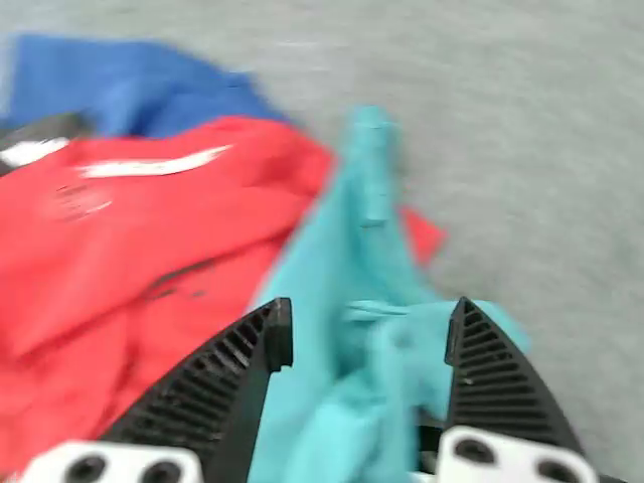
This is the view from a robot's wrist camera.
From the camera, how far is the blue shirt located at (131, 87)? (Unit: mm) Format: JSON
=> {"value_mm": 367}
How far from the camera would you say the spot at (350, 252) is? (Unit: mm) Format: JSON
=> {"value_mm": 332}
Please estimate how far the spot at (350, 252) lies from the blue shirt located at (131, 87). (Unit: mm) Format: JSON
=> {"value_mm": 219}
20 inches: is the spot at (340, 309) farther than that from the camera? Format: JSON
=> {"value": false}
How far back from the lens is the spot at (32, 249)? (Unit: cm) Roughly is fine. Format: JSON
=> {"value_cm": 29}
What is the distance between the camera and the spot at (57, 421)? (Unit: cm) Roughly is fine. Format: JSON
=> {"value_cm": 26}
